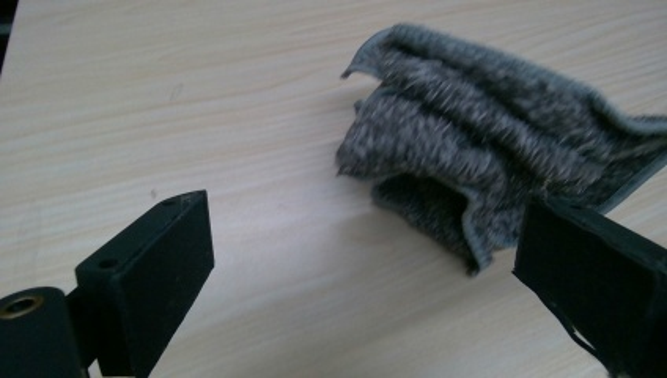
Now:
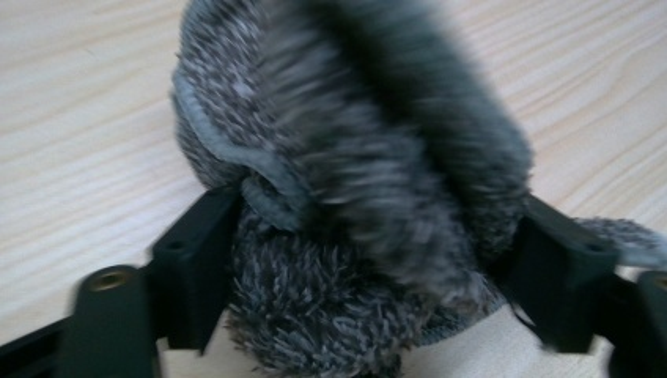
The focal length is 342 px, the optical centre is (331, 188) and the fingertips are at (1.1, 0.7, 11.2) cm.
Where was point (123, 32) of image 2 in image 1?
[310, 46]
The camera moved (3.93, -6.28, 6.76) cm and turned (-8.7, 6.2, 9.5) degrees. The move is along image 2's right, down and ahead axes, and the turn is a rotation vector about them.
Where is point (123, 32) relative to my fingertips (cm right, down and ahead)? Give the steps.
Match in image 1: (310, 46)
Lens distortion: small
Without the rotation = (310, 46) rotated by (8.7, -6.2, -9.5) degrees = (239, -13)
Parallax in x = 239 − 123 = 116 px
Pixels from centre = 239 − 331 = -92 px
Depth = (focal length × move right − pixels from centre × move ahead) / parallax = (342 × 3.93 − (-92) × 6.76) / 116 = (1344.06 − (-621.92)) / 116 = 1965.98 / 116 = 16.9 cm
Right of the camera ≈ -10.4 cm
Down from the camera ≈ -7.8 cm
From the fingertips = (right, down, depth) − fingertips = (-10.4, -7.8, 16.9) − (1.1, 0.7, 11.2) = (-11.5, -8.5, 5.7) cm
Between the fingers? no
